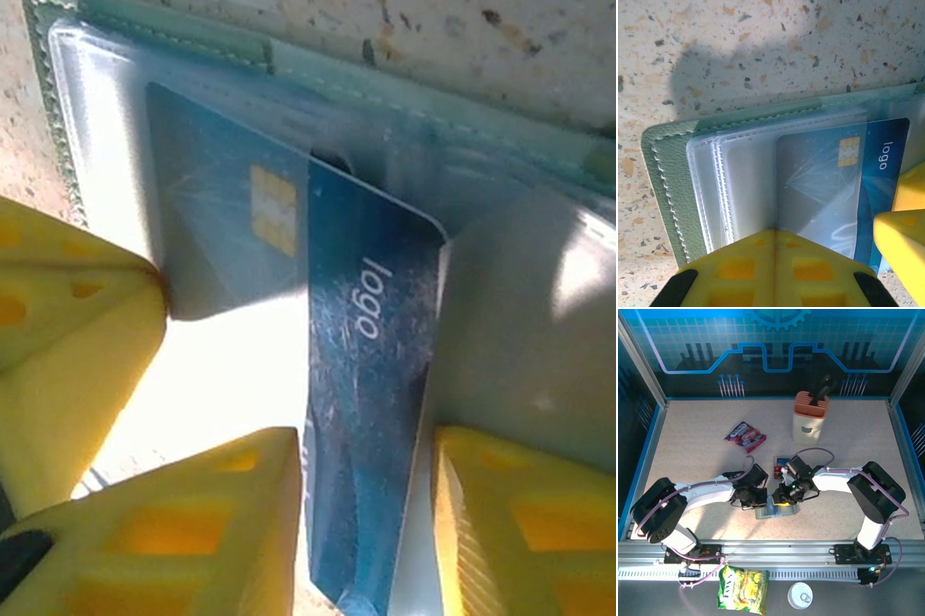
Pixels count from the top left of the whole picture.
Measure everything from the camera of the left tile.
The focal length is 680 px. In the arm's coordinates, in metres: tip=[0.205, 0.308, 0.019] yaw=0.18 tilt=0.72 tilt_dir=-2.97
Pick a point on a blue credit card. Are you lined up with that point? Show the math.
Blue credit card: pixel (370, 307)
Going straight down, the gripper lands at: (385, 442)
Gap right in the image ≈ -0.002 m
Gap up in the image ≈ 0.022 m
Image right, in the arm's axes = (cos(yaw), sin(yaw)) = (cos(0.18), sin(0.18)) = (0.984, 0.179)
Image up, in the arm's axes = (-sin(yaw), cos(yaw)) = (-0.179, 0.984)
Move = gap right × image right + gap up × image up = -0.002 × (0.984, 0.179) + 0.022 × (-0.179, 0.984) = (-0.006, 0.021) m
Goal = tip + move = (0.205, 0.308) + (-0.006, 0.021) = (0.199, 0.329) m
Distance to move = √((-0.006)² + 0.021²) = 0.022 m
Lined up (within 0.02 m)? 0.022 ≥ 0.02, so no
